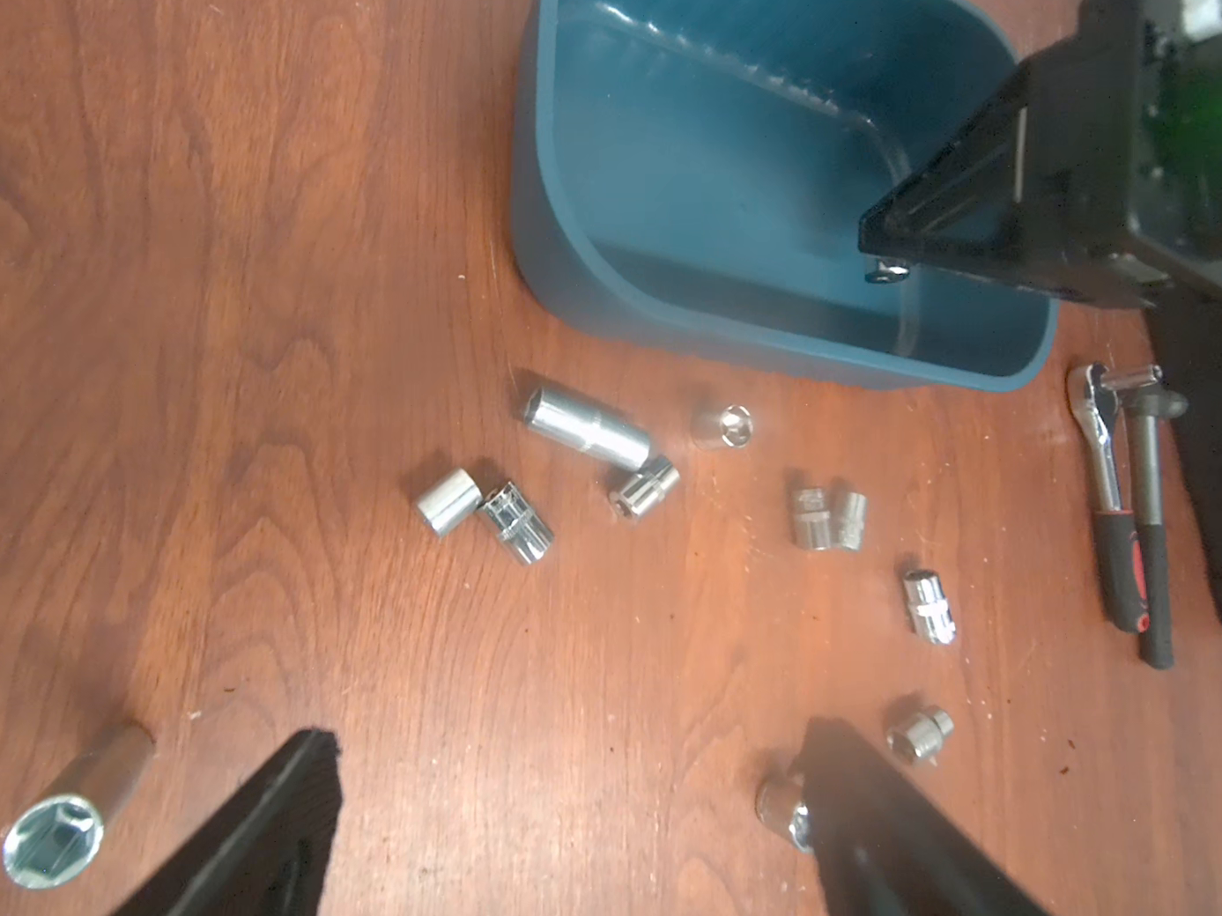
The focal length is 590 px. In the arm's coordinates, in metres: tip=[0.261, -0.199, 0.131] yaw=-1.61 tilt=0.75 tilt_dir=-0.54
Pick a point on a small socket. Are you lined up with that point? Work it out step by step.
Small socket: pixel (655, 477)
Where the gripper would land if lowered straight down: (434, 612)
Gap right in the picture ≈ 0.080 m
Gap up in the picture ≈ 0.045 m
Picture right, in the arm's axes = (cos(yaw), sin(yaw)) = (cos(-1.61), sin(-1.61)) = (-0.039, -0.999)
Picture up, in the arm's axes = (-sin(yaw), cos(yaw)) = (0.999, -0.039)
Move = gap right × picture right + gap up × picture up = 0.080 × (-0.039, -0.999) + 0.045 × (0.999, -0.039) = (0.042, -0.082) m
Goal = tip + move = (0.261, -0.199) + (0.042, -0.082) = (0.303, -0.281) m
Length of the move = √(0.042² + (-0.082)²) = 0.092 m
Lined up (within 0.02 m)? 0.092 ≥ 0.02, so no
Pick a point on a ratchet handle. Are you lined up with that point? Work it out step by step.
Ratchet handle: pixel (1114, 521)
Where the gripper would land if lowered straight down: (434, 612)
Gap right in the picture ≈ 0.392 m
Gap up in the picture ≈ 0.026 m
Picture right, in the arm's axes = (cos(yaw), sin(yaw)) = (cos(-1.61), sin(-1.61)) = (-0.039, -0.999)
Picture up, in the arm's axes = (-sin(yaw), cos(yaw)) = (0.999, -0.039)
Move = gap right × picture right + gap up × picture up = 0.392 × (-0.039, -0.999) + 0.026 × (0.999, -0.039) = (0.011, -0.393) m
Goal = tip + move = (0.261, -0.199) + (0.011, -0.393) = (0.272, -0.592) m
Length of the move = √(0.011² + (-0.393)²) = 0.393 m
Lined up (within 0.02 m)? 0.393 ≥ 0.02, so no
